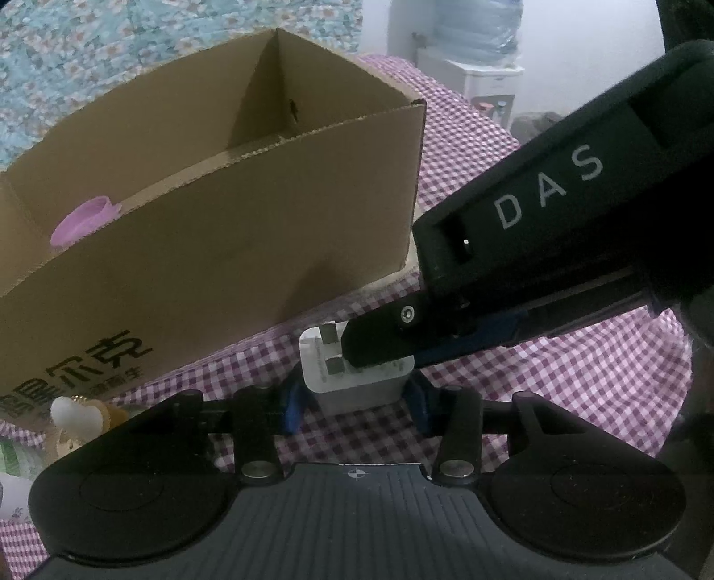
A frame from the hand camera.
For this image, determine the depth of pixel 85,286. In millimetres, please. Roughly 95 mm.
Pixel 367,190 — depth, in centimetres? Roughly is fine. About 13 cm from the camera.
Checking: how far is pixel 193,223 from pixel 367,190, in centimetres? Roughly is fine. Looks like 7 cm.
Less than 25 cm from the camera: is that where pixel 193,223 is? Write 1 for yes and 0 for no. 1
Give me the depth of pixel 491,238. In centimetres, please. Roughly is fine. I'd say 5 cm.
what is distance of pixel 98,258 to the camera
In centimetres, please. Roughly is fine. It's 9 cm away.
